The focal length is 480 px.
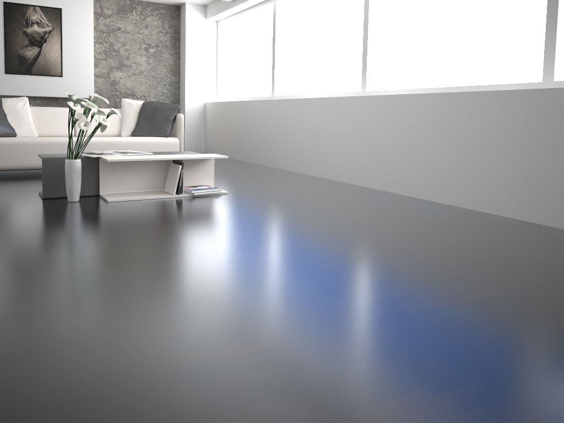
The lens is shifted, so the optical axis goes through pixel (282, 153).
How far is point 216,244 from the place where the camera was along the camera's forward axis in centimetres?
246

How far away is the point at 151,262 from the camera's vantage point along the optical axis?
2136mm

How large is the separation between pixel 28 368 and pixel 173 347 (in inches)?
14.4

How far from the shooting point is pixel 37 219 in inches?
116

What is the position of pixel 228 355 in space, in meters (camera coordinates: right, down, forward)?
(-0.15, 0.55, 1.33)

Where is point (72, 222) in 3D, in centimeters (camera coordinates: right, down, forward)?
(-124, 41, 287)

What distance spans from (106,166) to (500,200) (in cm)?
294

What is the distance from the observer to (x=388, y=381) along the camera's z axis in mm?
1212

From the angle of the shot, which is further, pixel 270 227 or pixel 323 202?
pixel 323 202

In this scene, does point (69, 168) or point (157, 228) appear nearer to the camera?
point (157, 228)

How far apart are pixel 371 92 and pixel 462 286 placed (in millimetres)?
3149

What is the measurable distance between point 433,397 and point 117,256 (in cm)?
154

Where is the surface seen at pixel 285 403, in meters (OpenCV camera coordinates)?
(0.01, 0.57, 1.11)

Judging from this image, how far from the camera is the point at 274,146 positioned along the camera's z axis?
6222 millimetres

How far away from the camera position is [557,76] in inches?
128

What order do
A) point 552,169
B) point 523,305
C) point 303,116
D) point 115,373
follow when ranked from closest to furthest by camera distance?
point 115,373 < point 523,305 < point 552,169 < point 303,116

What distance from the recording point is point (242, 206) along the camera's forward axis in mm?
3519

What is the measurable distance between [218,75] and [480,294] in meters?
7.03

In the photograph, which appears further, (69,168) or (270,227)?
(69,168)

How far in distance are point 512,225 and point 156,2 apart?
6.80m

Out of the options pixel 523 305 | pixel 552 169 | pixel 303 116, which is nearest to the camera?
pixel 523 305

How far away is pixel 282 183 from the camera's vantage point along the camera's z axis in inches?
187

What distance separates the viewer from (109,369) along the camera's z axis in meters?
1.24
